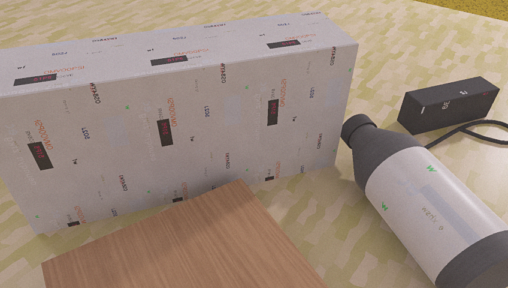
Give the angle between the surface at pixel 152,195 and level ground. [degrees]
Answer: 90
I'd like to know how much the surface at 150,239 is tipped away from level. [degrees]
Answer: 0
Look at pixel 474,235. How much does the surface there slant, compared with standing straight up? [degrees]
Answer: 70
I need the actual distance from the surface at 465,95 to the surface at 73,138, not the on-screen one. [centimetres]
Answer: 35
